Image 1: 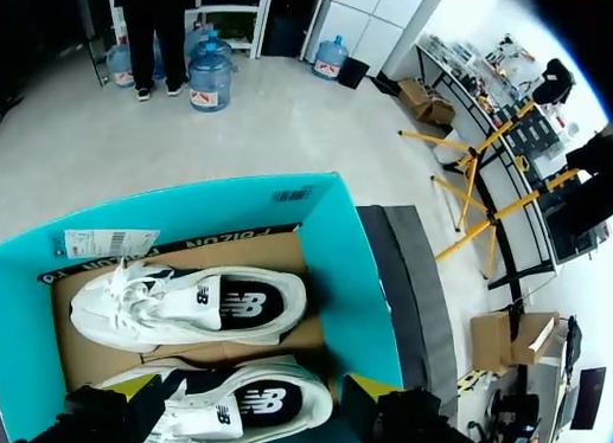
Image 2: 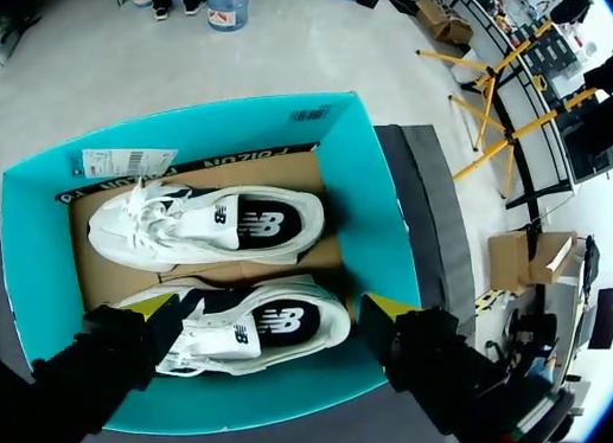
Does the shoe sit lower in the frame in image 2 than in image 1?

no

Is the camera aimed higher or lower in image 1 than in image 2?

higher

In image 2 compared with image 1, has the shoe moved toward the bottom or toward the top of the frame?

toward the top

